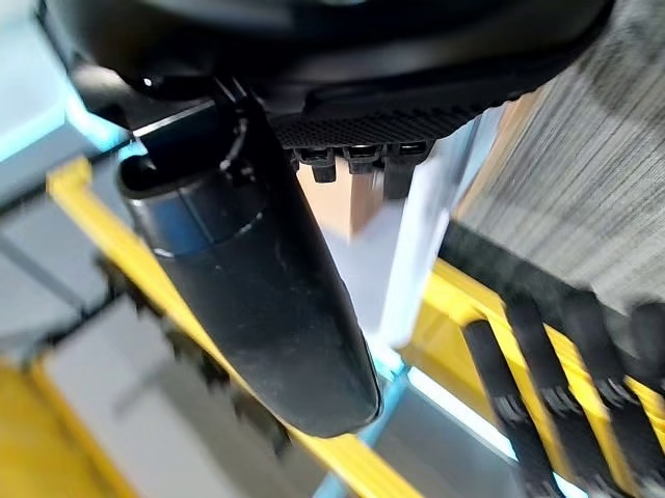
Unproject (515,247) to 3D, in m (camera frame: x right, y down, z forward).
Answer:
(0.421, -0.020, 0.712)

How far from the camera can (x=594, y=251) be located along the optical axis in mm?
611

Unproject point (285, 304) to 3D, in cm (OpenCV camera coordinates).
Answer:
(-0.9, 0.9, 6.1)

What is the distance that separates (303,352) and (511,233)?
0.754 meters

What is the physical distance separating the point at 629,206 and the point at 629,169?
71mm

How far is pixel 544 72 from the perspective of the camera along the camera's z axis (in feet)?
0.167

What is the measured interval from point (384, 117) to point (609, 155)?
0.624m

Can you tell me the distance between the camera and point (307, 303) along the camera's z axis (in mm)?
63

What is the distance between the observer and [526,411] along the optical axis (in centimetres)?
15.4

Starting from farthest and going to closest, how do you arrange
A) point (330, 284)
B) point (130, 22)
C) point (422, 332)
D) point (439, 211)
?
point (422, 332), point (439, 211), point (330, 284), point (130, 22)

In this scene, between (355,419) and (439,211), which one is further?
(439,211)

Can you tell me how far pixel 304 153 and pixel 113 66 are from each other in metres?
0.068

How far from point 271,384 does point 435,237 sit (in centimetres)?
14.8

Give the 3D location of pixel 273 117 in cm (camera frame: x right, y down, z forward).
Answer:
(-1.1, -2.8, 6.4)

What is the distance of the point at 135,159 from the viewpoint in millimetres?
52

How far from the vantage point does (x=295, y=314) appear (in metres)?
0.062

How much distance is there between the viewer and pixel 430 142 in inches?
3.70

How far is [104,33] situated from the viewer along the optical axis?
0.139ft

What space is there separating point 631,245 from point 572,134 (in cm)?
24.0

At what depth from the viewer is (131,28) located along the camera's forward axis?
42mm

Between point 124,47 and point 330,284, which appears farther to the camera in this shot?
point 330,284

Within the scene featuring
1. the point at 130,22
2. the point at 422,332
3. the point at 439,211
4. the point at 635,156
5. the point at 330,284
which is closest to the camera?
the point at 130,22

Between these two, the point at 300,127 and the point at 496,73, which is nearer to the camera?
the point at 496,73
